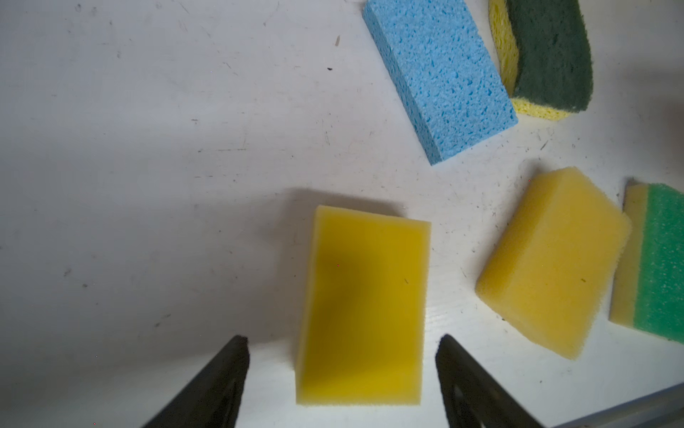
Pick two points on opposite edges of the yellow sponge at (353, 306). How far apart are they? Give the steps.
True size ≈ 6.9 cm
Edge pixels: (306, 304), (424, 311)
Size in pixels = √((424 - 306)² + (311 - 304)²) = 118 px
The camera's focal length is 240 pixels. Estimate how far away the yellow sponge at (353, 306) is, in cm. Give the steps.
Depth = focal length × true size / size in pixels = 240 × 6.9 / 118 = 14.0 cm
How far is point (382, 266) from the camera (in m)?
0.139
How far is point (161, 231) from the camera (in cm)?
14.5
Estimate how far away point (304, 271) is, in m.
0.159
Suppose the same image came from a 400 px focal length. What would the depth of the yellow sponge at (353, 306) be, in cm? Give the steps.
Depth = focal length × true size / size in pixels = 400 × 6.9 / 118 = 23.4 cm
